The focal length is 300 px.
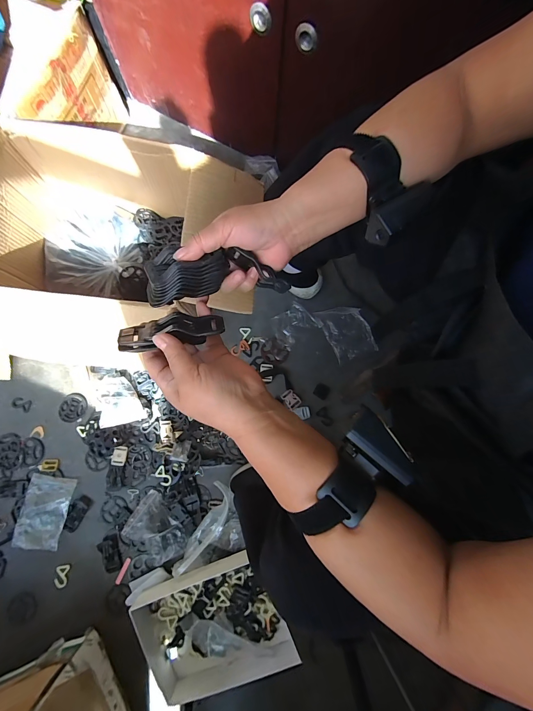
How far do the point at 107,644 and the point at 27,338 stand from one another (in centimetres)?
65.7

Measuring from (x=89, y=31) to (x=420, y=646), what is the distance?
108.7 centimetres

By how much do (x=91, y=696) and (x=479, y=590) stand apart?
814 millimetres

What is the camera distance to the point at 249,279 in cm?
30.4

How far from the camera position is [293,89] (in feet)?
1.918

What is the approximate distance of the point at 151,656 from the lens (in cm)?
61.2

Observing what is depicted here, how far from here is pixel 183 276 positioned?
0.918 feet

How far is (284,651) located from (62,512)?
537mm

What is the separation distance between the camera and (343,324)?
2.481ft

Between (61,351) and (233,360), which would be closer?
(233,360)

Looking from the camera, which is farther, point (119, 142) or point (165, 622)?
point (165, 622)

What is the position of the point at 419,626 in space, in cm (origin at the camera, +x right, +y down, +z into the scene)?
(10.4, 18.4, 20.2)

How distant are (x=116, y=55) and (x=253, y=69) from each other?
1.212 ft

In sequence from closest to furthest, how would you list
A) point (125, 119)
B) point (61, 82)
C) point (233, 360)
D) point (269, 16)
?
1. point (233, 360)
2. point (269, 16)
3. point (61, 82)
4. point (125, 119)

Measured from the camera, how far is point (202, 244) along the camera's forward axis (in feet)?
0.898

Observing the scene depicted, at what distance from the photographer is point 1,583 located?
63.9 centimetres

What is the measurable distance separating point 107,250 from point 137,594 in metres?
0.735

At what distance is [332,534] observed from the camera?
0.222m

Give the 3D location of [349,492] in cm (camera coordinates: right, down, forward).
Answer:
(6.2, 10.3, 22.4)

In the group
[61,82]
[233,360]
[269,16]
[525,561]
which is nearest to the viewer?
[525,561]

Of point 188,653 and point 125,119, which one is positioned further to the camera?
point 125,119

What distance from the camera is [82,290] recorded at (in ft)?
2.096

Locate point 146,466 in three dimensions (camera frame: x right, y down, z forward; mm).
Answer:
(-274, 255, 683)
